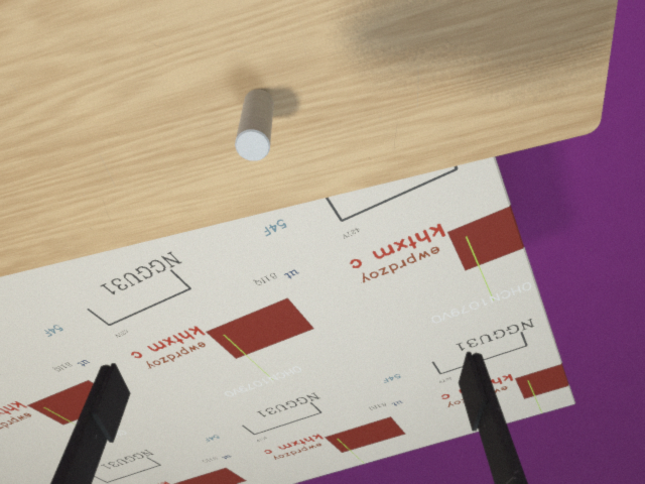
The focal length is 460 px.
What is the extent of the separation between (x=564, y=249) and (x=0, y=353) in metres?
1.701

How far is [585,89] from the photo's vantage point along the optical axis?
0.381 metres

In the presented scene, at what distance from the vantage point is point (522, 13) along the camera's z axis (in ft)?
1.120

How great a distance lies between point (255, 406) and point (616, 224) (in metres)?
1.499

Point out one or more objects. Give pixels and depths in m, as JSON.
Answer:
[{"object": "cylinder", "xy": [255, 126], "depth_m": 0.316}]

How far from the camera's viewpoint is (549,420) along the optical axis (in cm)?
248.0

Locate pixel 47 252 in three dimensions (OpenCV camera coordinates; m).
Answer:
(-0.281, 0.011, 0.467)

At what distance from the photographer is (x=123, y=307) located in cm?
52.6

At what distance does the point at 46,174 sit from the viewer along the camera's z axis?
1.345 feet

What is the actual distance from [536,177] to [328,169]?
1.259 metres

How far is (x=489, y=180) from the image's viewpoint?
0.438 metres

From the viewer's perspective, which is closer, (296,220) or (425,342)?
(296,220)

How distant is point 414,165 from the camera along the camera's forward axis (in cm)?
42.1

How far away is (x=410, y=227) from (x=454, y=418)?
15.96 inches

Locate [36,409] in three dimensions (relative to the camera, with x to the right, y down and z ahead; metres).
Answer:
(-0.408, 0.240, 0.653)

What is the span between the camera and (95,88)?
0.362 metres

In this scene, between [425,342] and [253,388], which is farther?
[253,388]

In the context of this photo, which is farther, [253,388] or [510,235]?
[253,388]
